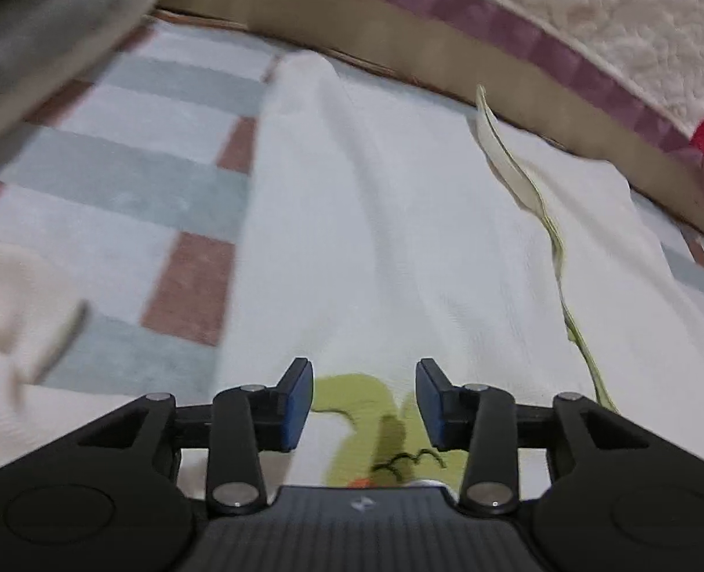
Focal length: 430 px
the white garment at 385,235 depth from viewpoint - 0.31 meters
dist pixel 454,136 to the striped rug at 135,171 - 0.31 meters
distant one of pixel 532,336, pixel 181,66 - Pixel 181,66
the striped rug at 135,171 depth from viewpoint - 0.27 meters
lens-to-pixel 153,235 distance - 0.25 meters
